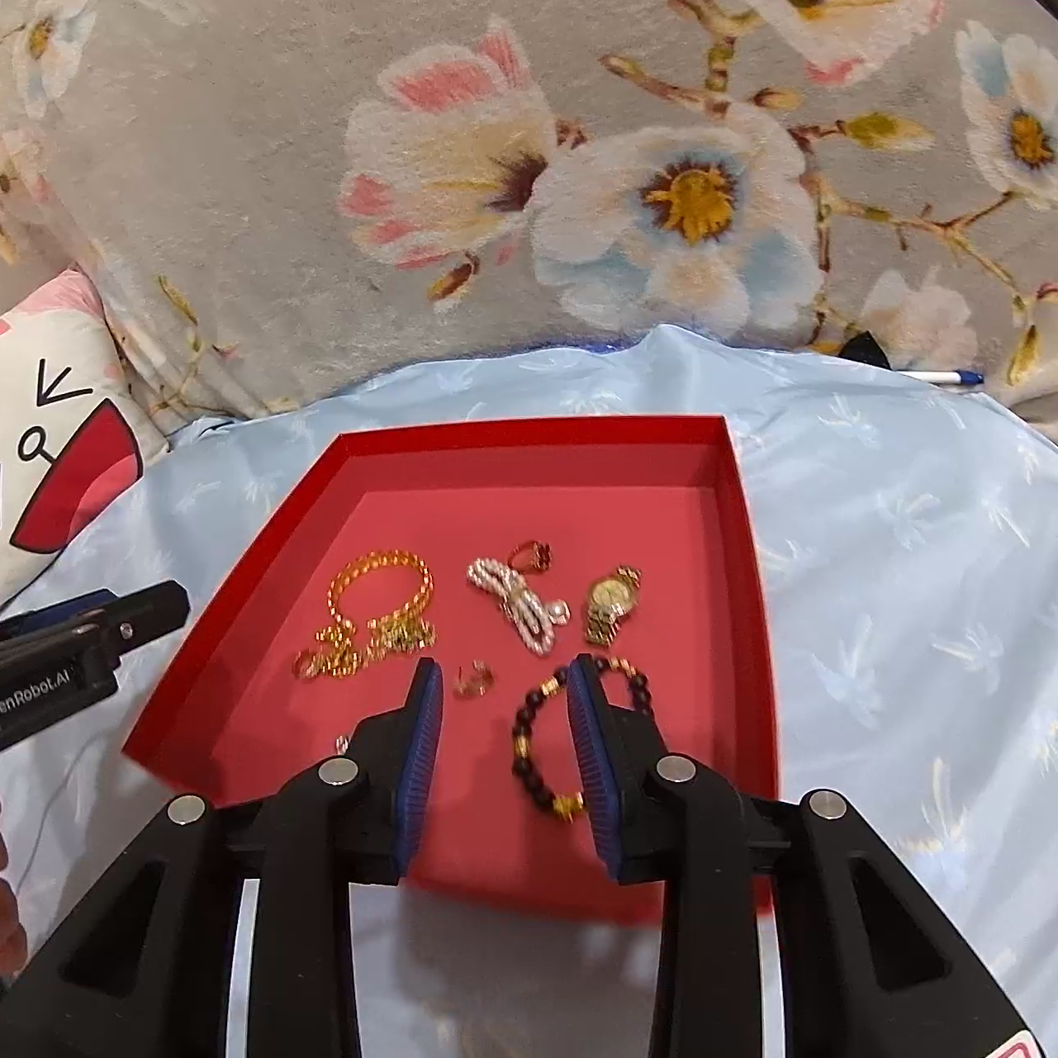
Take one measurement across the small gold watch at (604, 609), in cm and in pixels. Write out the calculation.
True size ≈ 4.0 cm
Edges: (585, 638), (632, 568)
Size in the image = √((632 − 585)² + (638 − 568)²) = 84 px
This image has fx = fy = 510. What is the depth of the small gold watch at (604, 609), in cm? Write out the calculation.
Distance from the camera = focal length × true size ÷ size in the image = 510 × 4.0 ÷ 84 = 24.3 cm
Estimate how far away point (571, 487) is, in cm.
30.8
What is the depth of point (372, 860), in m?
0.062
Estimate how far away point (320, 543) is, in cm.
30.4
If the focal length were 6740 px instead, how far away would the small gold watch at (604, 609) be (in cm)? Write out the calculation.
Distance from the camera = focal length × true size ÷ size in the image = 6740 × 4.0 ÷ 84 = 321.0 cm
